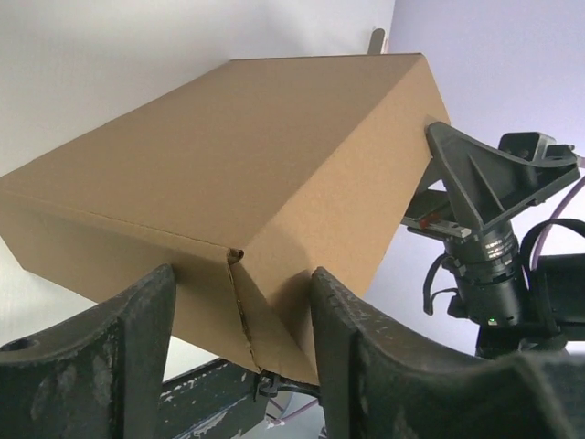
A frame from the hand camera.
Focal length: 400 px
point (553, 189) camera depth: 0.30 m.
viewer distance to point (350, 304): 0.10 m.
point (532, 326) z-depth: 0.36 m.
